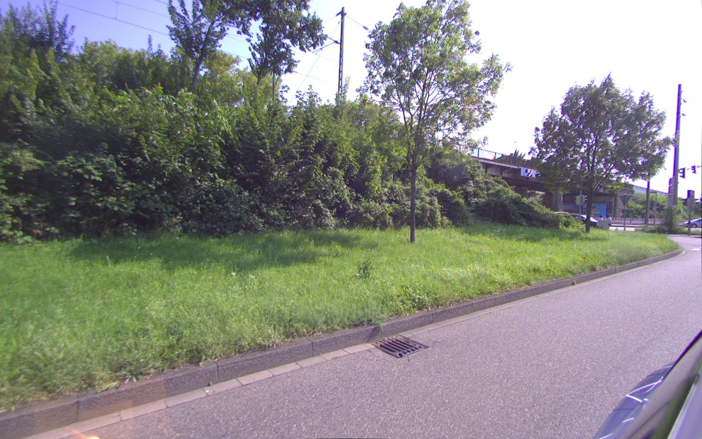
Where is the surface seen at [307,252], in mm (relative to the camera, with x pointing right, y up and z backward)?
(-899, -816, -8353)

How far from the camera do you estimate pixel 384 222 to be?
14.2m

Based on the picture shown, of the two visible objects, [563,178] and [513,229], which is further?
[563,178]

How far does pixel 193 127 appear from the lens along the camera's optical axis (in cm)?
1056

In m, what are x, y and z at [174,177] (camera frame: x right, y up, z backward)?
(-4.64, 0.99, -9.80)

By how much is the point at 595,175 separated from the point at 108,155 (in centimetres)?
2294

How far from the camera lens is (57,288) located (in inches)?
182

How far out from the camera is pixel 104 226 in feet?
26.1

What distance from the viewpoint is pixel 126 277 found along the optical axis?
215 inches

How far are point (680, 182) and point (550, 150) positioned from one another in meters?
21.0

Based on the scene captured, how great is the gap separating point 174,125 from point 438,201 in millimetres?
11075

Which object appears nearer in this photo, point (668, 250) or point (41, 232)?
point (41, 232)

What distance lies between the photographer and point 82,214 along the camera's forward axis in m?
7.94

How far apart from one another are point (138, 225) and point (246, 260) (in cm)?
331

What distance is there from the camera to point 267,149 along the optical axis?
11.2 m

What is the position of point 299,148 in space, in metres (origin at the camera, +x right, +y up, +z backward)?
(-1.73, 2.41, -13.58)

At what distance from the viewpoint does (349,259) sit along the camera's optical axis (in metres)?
8.26

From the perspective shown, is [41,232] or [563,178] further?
[563,178]

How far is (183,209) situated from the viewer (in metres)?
9.48

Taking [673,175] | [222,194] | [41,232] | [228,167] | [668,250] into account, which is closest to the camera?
[41,232]

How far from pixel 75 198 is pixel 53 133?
1.41 metres

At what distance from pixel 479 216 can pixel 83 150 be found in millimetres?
17945

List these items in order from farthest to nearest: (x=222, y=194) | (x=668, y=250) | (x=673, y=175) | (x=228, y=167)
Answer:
(x=673, y=175) → (x=668, y=250) → (x=228, y=167) → (x=222, y=194)
